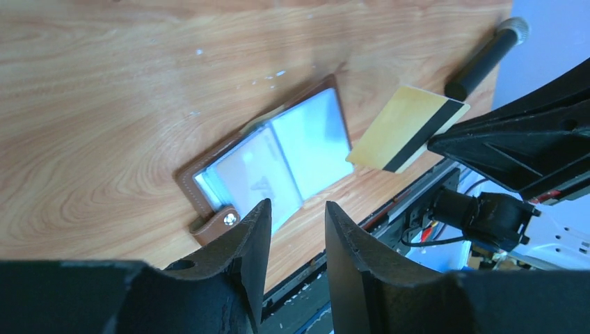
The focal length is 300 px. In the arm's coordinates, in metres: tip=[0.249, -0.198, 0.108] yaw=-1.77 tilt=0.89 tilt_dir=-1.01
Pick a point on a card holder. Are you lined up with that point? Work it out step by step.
Card holder: pixel (213, 223)
Where the gripper would land if it went straight down: (211, 162)
Gap right in the picture ~ -0.002 m
Gap up in the picture ~ -0.046 m
Picture right, in the arm's axes = (cos(yaw), sin(yaw)) = (cos(-1.77), sin(-1.77)) = (-0.198, -0.980)
Picture up, in the arm's axes = (-sin(yaw), cos(yaw)) = (0.980, -0.198)
Move = gap right * picture right + gap up * picture up = -0.002 * (-0.198, -0.980) + (-0.046) * (0.980, -0.198) = (-0.045, 0.011) m
New position = tip + move = (0.249, -0.198) + (-0.045, 0.011) = (0.204, -0.187) m
Distance to move = sqrt((-0.045)**2 + 0.011**2) = 0.046 m
Lined up (within 0.02 m)? 0.046 >= 0.02, so no
